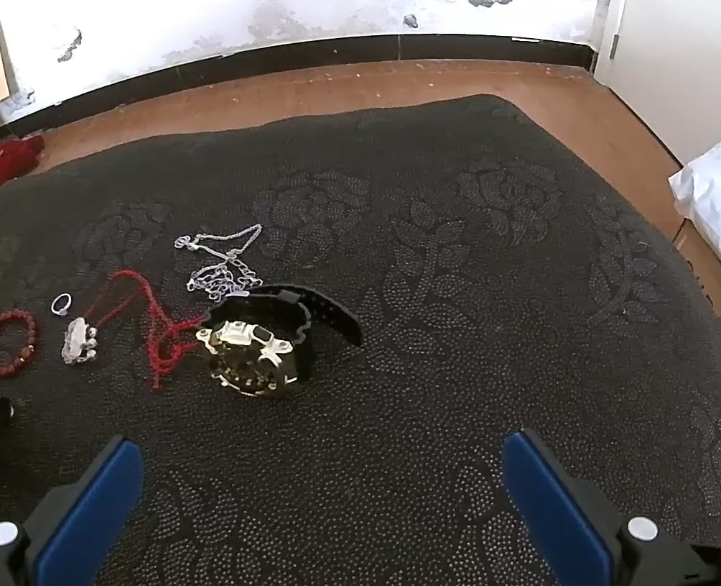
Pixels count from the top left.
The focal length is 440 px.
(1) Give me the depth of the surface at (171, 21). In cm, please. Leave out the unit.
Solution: 118.9
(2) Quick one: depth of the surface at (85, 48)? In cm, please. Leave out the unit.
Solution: 117.1
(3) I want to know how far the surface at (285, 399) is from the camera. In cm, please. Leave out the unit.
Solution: 24.0
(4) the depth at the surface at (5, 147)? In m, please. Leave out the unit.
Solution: 1.142
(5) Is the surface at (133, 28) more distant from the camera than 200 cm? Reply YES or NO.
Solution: NO
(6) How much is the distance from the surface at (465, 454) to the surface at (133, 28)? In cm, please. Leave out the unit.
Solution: 161.0
